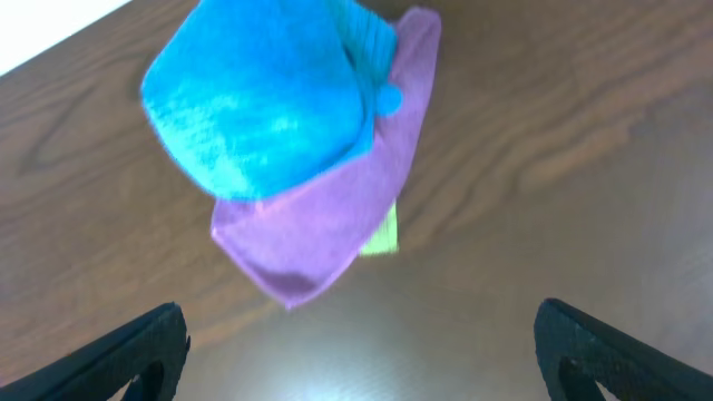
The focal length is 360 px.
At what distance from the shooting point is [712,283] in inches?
10.83

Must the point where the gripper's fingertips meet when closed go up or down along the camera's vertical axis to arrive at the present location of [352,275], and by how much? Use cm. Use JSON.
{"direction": "down", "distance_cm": 3.1}

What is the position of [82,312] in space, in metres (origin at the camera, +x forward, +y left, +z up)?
(0.342, 0.258, -0.108)

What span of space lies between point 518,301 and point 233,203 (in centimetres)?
24.9

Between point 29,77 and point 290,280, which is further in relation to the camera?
point 29,77

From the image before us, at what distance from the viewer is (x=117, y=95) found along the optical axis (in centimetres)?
35.7

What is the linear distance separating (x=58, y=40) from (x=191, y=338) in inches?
13.20

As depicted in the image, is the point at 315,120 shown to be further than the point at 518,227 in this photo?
No

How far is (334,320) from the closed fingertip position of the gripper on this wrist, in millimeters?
227

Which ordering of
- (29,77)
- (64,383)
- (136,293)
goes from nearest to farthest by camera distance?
(64,383) → (136,293) → (29,77)

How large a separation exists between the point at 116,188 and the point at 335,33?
0.261 m

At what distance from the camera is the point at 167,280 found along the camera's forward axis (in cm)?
33.3

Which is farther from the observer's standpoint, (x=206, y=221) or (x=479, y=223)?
(x=206, y=221)

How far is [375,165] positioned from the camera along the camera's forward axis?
0.285 meters

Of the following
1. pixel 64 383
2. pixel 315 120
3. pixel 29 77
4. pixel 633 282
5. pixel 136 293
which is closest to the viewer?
pixel 64 383

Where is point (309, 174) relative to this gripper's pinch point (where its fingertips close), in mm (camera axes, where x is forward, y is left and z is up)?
(167, 32, 53)

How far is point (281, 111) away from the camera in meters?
0.243

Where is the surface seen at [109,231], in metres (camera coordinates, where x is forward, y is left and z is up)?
(0.345, 0.235, -0.031)

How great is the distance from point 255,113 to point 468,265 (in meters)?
0.205

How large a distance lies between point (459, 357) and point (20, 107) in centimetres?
49.3

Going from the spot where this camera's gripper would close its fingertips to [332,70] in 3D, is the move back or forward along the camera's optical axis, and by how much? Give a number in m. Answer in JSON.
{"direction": "forward", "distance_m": 0.151}

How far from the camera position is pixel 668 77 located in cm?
29.2

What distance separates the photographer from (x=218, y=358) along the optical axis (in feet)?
1.052

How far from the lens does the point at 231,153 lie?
252 mm

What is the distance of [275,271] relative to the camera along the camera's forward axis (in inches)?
12.32

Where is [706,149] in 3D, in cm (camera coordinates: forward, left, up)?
(28.4, -28.0, 3.9)

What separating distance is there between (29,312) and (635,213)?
55.4 cm
